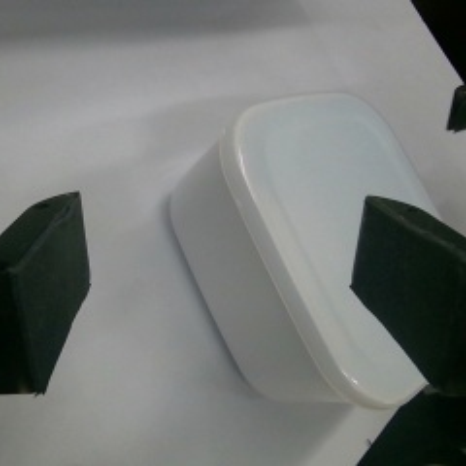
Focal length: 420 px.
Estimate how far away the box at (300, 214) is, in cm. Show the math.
Physical size ≈ 11.8 cm
Endpoints: (247, 108), (396, 407)
Size in pixels = √((396 - 247)² + (407 - 108)²) = 334 px
Depth = focal length × physical size / size in pixels = 420 × 11.8 / 334 = 14.8 cm
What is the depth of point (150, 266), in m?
0.188
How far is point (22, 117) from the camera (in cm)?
18.1
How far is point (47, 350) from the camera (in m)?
0.082
